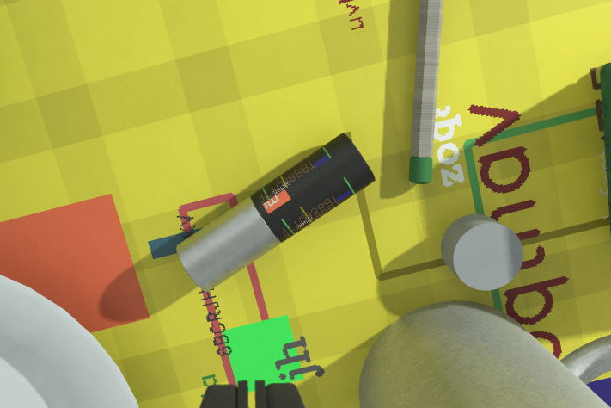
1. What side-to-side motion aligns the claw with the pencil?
Close to 5.5 cm right.
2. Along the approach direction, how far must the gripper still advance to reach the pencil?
Around 10.4 cm forward.
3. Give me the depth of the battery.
19.0 cm.
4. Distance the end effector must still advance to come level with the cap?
9.7 cm in the pointing direction.
